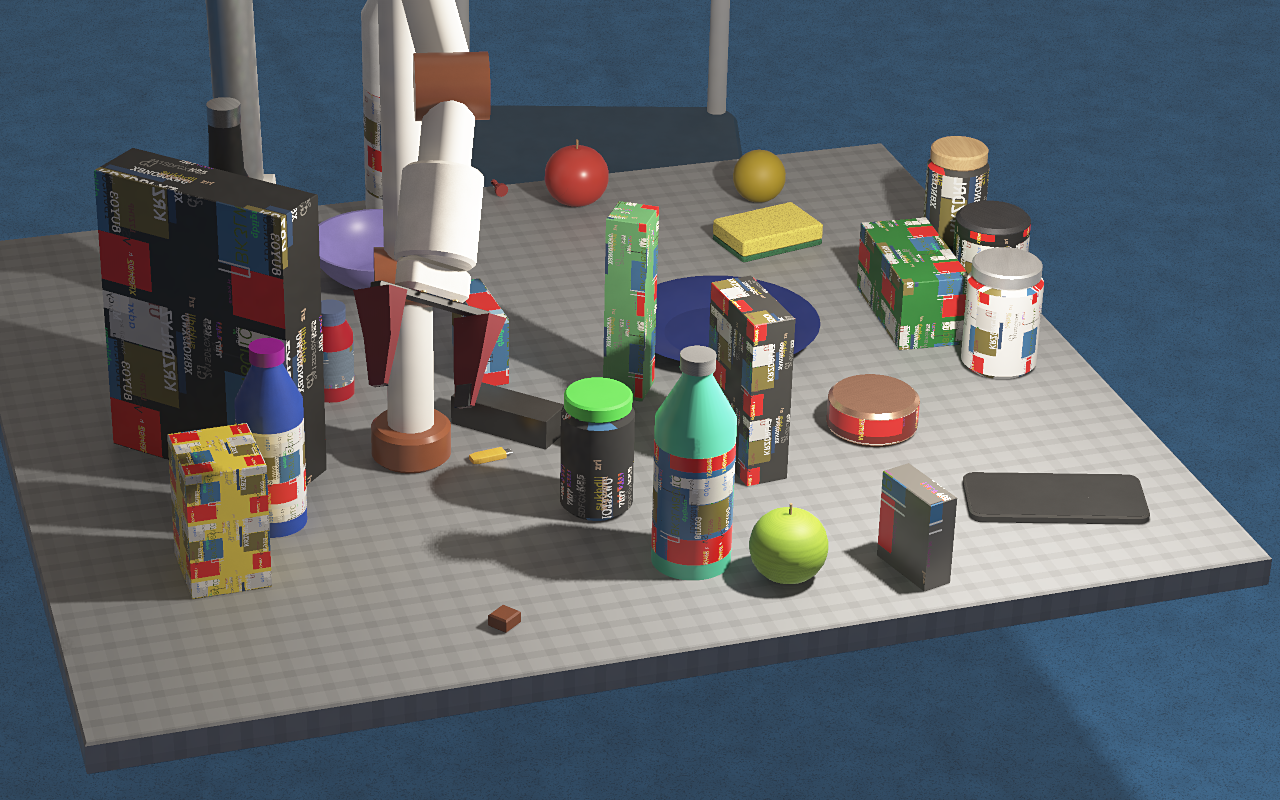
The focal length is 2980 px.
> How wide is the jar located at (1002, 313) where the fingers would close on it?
Around 0.2 ft.
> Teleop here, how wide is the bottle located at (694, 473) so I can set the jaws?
Around 0.2 ft.
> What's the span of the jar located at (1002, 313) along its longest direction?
Around 0.4 ft.
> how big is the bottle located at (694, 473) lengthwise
Around 0.7 ft.
